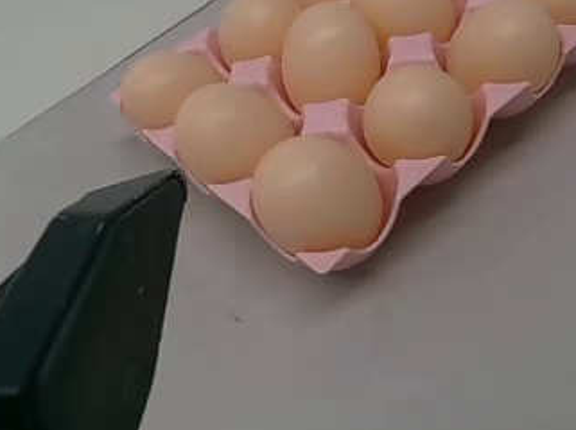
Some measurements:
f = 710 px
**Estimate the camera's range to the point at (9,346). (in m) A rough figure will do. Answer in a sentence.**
Seen from the camera, the point at (9,346) lies at a depth of 0.07 m.

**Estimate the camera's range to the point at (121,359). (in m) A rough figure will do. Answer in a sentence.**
Seen from the camera, the point at (121,359) lies at a depth of 0.08 m.

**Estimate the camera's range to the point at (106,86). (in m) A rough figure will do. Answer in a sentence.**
Seen from the camera, the point at (106,86) lies at a depth of 0.35 m.

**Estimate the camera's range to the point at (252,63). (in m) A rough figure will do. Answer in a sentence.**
Seen from the camera, the point at (252,63) lies at a depth of 0.28 m.

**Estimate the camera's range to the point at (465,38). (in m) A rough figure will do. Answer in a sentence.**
Seen from the camera, the point at (465,38) lies at a depth of 0.25 m.

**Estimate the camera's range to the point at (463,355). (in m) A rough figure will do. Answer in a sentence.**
Seen from the camera, the point at (463,355) lies at a depth of 0.21 m.

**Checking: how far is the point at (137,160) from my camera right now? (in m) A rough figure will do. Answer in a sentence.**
The point at (137,160) lies at roughly 0.31 m from the camera.

